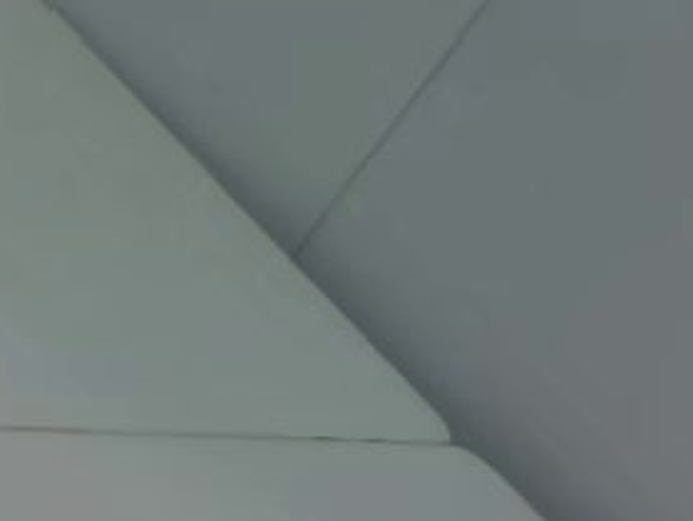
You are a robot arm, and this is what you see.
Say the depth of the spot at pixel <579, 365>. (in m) 0.946 m
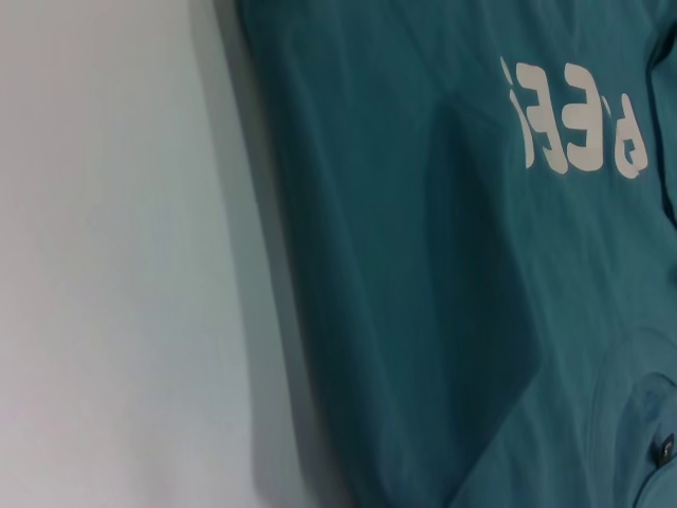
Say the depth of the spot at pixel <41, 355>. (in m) 0.132 m
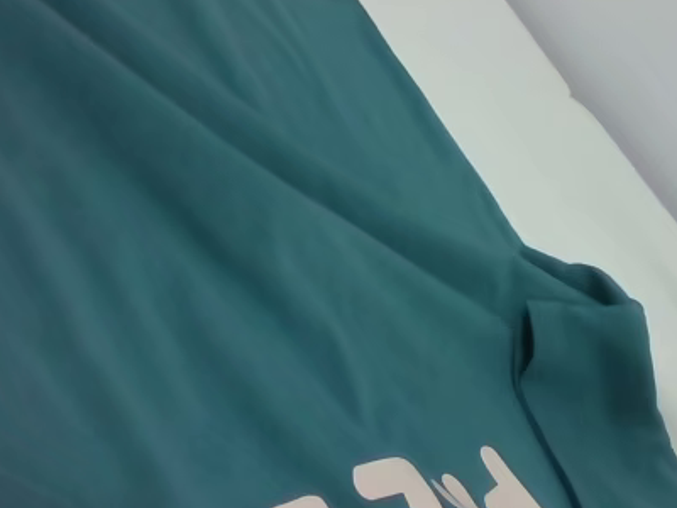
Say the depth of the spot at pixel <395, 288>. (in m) 0.406 m
